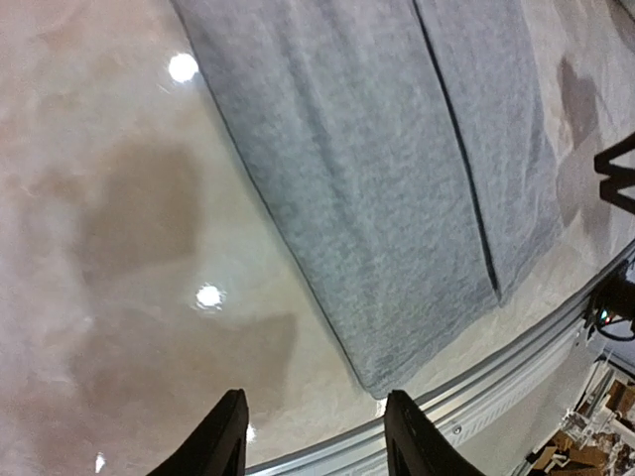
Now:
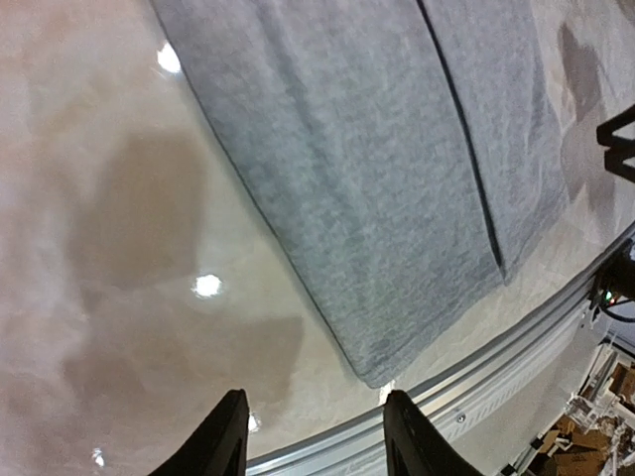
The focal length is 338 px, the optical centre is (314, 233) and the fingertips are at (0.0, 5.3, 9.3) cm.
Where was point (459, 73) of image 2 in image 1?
[464, 118]
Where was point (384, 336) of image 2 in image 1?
[388, 352]
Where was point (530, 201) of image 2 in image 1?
[525, 230]
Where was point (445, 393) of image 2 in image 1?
[443, 405]
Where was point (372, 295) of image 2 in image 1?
[380, 316]
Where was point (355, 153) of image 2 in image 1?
[370, 192]
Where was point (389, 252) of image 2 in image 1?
[396, 278]
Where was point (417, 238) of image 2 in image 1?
[421, 266]
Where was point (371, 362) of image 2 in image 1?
[377, 375]
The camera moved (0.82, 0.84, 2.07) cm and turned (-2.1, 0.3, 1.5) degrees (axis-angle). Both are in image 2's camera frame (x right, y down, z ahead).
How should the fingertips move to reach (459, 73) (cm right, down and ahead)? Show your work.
In image 1: (464, 118)
Lens distortion: too large to triangulate
Depth by eye ~ 15.5 cm
Right of the camera ~ 7.7 cm
Down from the camera ~ -8.5 cm
From the fingertips = (right, down, depth) - fingertips = (7.7, -8.5, 15.5) - (0.0, 5.3, 9.3) = (7.7, -13.8, 6.2) cm
If I closed now, would that point be between the fingertips? no
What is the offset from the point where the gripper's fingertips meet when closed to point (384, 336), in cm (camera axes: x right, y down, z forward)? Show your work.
In image 1: (388, 352)
Lens distortion: small
With the camera's turn undone = (388, 352) rotated by (2.1, -0.3, -1.5) degrees = (388, 336)
Parallax in x = 388 - 384 = 4 px, too small to triangulate
Depth by eye ~ 18.9 cm
Right of the camera ~ 4.1 cm
Down from the camera ~ 6.1 cm
From the fingertips = (right, down, depth) - fingertips = (4.1, 6.1, 18.9) - (0.0, 5.3, 9.3) = (4.1, 0.8, 9.6) cm
If I closed now, would that point be between the fingertips? no
